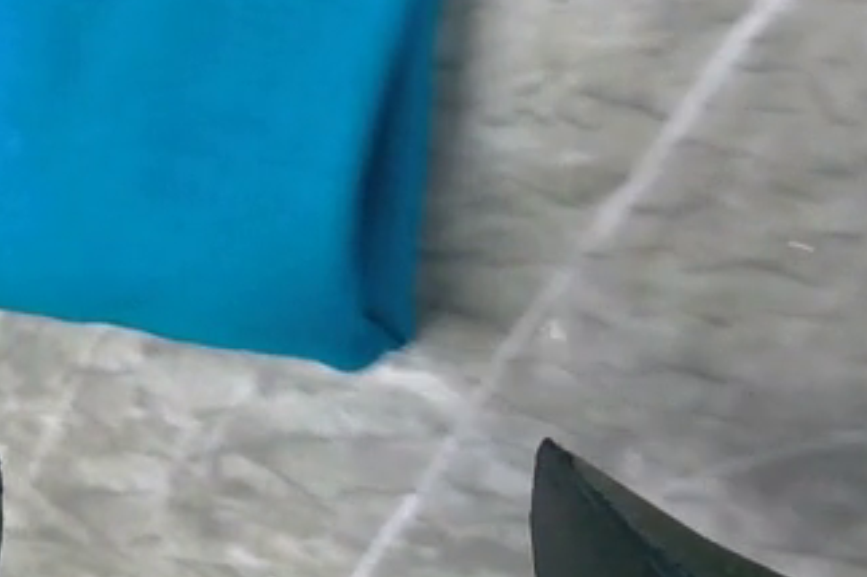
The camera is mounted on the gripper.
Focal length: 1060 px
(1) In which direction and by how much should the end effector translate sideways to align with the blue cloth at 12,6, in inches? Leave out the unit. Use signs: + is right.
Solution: -1.9
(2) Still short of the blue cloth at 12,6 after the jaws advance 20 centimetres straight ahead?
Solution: no
